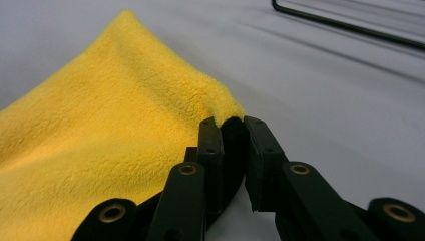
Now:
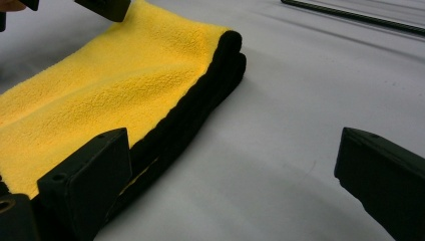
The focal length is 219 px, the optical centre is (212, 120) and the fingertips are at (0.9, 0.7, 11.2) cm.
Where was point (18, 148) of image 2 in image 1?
out of view
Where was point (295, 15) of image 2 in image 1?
[290, 28]
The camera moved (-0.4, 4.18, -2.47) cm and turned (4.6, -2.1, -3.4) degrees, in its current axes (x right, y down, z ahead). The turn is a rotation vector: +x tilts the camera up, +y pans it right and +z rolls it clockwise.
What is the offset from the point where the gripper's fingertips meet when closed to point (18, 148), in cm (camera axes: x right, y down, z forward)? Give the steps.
Same point in image 1: out of view, so can't triangulate
Estimated depth ≈ 15.3 cm
Right of the camera ≈ -13.7 cm
Down from the camera ≈ 2.0 cm
Offset = (right, down, depth) - fingertips = (-13.7, 2.0, 15.3) - (0.9, 0.7, 11.2) = (-14.6, 1.3, 4.1) cm
If I closed now, would that point be between the fingertips? no
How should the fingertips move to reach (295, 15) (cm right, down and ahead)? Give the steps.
Same point in image 1: (290, 28)
Lens distortion: small
With the camera's turn undone = (290, 28) rotated by (-4.6, 2.1, 3.4) degrees = (302, 52)
Parallax in y = 52 - 15 = 37 px
Pixels from centre = 52 - 120 = -68 px
Depth = (focal length * move down - pixels from centre * move ahead) / parallax = (219 * 4.18 - (-68) * (-2.47)) / 37 = (915.42 - 167.96) / 37 = 747.46 / 37 = 20.2 cm
Right of the camera = (x - centre x) * depth / focal length = (295 - 212) * 20.2 / 219 = 7.7 cm
Down from the camera = (y - centre y) * depth / focal length = (15 - 120) * 20.2 / 219 = -9.7 cm
Offset = (right, down, depth) - fingertips = (7.7, -9.7, 20.2) - (0.9, 0.7, 11.2) = (6.8, -10.4, 9.0) cm
If I closed now, would that point be between the fingertips? no
